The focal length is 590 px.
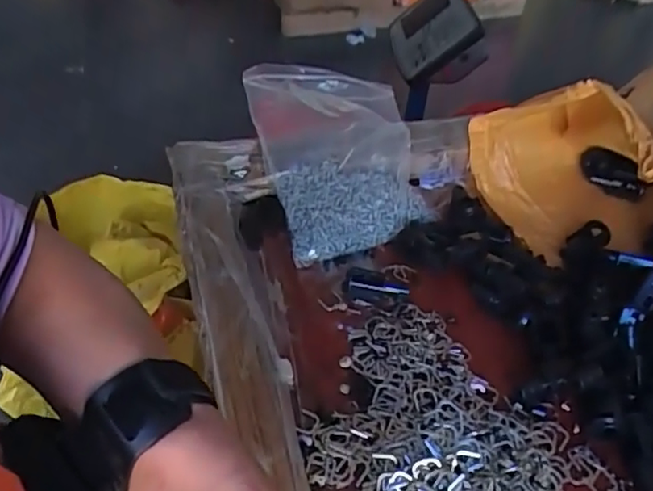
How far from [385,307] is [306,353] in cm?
8.4

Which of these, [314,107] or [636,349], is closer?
[636,349]

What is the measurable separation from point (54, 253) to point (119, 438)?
104mm

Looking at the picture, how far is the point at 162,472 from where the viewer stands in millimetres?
242

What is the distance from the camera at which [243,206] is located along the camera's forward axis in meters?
0.594

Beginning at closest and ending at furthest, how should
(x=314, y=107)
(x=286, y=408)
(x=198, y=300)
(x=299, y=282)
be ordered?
(x=286, y=408) < (x=198, y=300) < (x=299, y=282) < (x=314, y=107)

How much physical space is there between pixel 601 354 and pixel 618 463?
0.074 metres

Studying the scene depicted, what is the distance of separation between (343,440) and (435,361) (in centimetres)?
10.2

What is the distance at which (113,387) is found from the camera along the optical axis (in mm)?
255

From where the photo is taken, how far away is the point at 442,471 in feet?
1.229

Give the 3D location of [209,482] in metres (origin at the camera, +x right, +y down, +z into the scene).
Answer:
(-0.046, 0.093, 0.234)

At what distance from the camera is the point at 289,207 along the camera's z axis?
1.867 feet

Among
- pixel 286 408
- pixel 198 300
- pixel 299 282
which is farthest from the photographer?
pixel 299 282

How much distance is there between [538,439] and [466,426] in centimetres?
5.2

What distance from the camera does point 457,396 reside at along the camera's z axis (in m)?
0.434

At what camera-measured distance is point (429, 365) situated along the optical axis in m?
0.456

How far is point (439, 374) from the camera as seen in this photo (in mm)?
451

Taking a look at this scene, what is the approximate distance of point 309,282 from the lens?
530 mm

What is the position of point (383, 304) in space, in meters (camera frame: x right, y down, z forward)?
(0.049, 0.050, 0.509)

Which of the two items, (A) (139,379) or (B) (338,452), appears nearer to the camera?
(A) (139,379)

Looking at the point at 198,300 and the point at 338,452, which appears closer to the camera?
the point at 338,452

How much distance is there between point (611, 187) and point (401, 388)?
38.1 cm

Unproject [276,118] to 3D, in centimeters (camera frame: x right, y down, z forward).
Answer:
(-5.6, -14.4, 67.4)
